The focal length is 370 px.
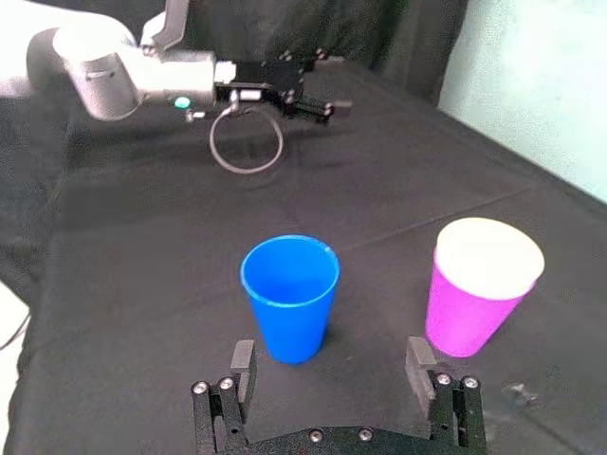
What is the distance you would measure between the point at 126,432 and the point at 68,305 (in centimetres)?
13.9

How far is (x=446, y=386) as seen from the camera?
150 millimetres

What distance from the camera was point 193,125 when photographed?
0.600 meters

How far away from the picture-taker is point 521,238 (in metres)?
0.247

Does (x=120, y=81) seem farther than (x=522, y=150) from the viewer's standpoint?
No

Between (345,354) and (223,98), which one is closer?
(345,354)

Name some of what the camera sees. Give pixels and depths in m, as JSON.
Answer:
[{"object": "purple cup", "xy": [473, 311], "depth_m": 0.236}, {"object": "blue cup", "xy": [288, 296], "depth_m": 0.296}]

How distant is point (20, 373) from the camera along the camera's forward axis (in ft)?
0.939

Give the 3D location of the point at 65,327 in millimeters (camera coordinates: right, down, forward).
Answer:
(-199, 78, 306)

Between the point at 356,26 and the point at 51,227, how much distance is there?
2.382 ft

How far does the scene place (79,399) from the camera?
25.9 cm

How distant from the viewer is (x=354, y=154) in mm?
527

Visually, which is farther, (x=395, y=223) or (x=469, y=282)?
(x=395, y=223)

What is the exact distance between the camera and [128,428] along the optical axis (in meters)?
0.244

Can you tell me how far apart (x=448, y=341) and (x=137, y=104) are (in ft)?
1.288

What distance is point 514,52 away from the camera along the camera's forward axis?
77.7 centimetres

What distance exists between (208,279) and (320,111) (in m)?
0.208

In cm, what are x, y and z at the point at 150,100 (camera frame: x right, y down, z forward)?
(-16.8, -14.2, 39.7)
